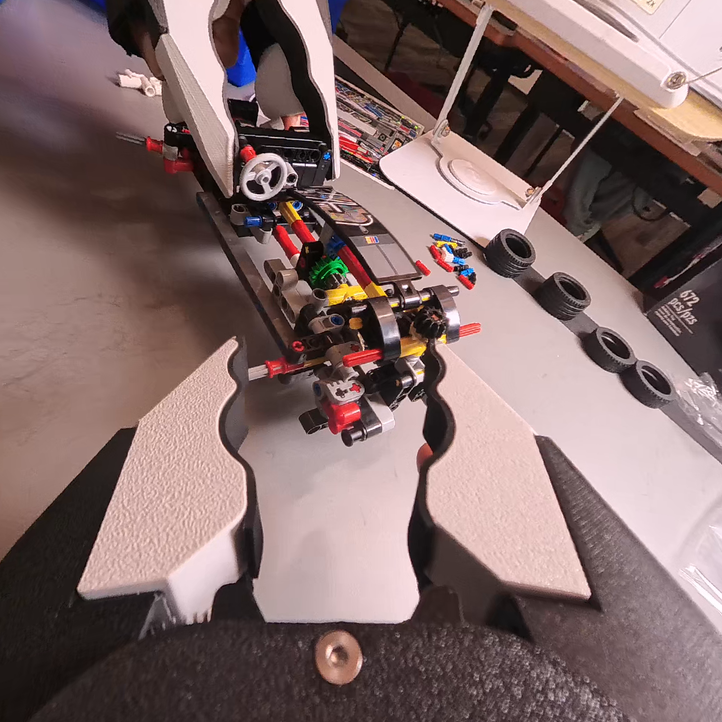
the gear near x=426, y=321 z distance from camera: 16 cm.
depth of the chassis near x=328, y=262: 19 cm.
the white booklet stand near x=482, y=169 observed depth: 50 cm.
viewer distance to the surface at x=338, y=49: 59 cm.
depth of the surface at x=626, y=108: 128 cm.
